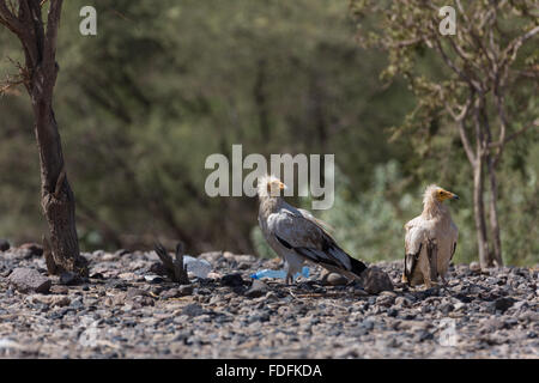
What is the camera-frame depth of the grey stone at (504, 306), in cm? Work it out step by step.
Opposite edges: (494, 307), (515, 301)
Real size across the view ≈ 16.8 cm
Size in pixels = √((515 - 494)² + (307 - 301)²) = 22 px
Focal length ≈ 1700 px
Distance = focal length · real size / size in pixels = 1700 · 16.8 / 22 = 1298.2 cm
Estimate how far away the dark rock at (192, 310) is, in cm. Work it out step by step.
Opposite edges: (182, 312), (203, 309)
Real size across the view ≈ 15.8 cm
Size in pixels = √((203 - 182)² + (312 - 309)²) = 21 px
Distance = focal length · real size / size in pixels = 1700 · 15.8 / 21 = 1279.0 cm
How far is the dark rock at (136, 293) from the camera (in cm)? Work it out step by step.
Opposite edges: (126, 293), (147, 292)
Real size across the view ≈ 16.8 cm
Size in pixels = √((147 - 126)² + (293 - 292)²) = 21 px
Distance = focal length · real size / size in pixels = 1700 · 16.8 / 21 = 1360.0 cm
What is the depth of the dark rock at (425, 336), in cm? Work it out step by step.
Opposite edges: (417, 338), (432, 333)
Real size across the view ≈ 11.0 cm
Size in pixels = √((432 - 417)² + (338 - 333)²) = 16 px
Distance = focal length · real size / size in pixels = 1700 · 11.0 / 16 = 1168.8 cm
